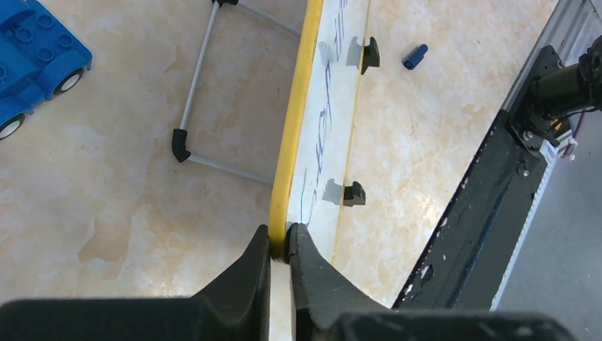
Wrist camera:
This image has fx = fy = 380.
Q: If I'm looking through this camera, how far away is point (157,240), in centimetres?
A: 27
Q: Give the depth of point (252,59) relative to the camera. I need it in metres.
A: 0.34
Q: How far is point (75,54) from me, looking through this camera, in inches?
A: 10
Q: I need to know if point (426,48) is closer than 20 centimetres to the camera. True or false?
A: False.
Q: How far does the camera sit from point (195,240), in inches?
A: 11
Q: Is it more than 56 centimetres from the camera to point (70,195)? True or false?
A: False.
